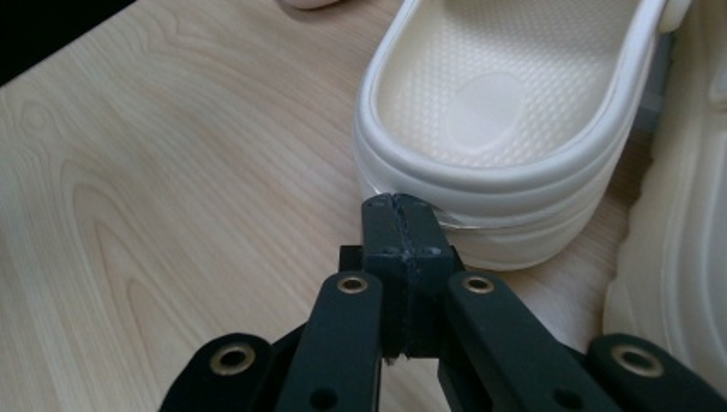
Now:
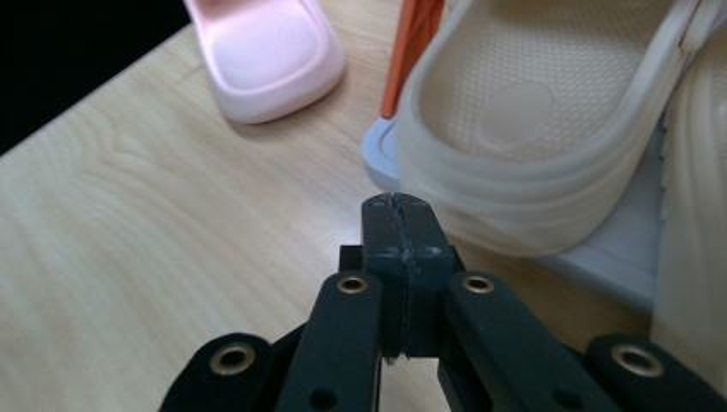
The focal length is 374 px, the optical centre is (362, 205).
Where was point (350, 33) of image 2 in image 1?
out of view
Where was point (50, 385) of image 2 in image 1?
[144, 197]
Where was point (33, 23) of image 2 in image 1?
out of view
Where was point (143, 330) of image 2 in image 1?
[219, 159]
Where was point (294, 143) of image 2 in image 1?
[346, 24]
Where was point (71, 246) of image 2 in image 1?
[147, 105]
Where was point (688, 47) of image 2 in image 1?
moved
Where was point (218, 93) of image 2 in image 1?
out of view
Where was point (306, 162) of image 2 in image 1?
[358, 37]
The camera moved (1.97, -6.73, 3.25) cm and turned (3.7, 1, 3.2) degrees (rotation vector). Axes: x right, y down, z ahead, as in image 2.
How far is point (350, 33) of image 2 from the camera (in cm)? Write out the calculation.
Match in image 1: out of view, so can't triangulate
Estimated depth ≈ 27.6 cm
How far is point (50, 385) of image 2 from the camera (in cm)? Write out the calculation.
Match in image 1: (144, 197)
Lens distortion: small
With the camera's turn undone = (144, 197) rotated by (-3.7, -1, -3.2) degrees = (135, 234)
Shift in y = 234 - 385 = -151 px
Pixels from centre = 234 - 205 = 29 px
Depth = (focal length · move down - pixels from centre · move ahead) / shift = (374 · (-6.73) - 29 · 3.25) / (-151) = (-2517.02 - 94.25) / (-151) = -2611.27 / (-151) = 17.3 cm
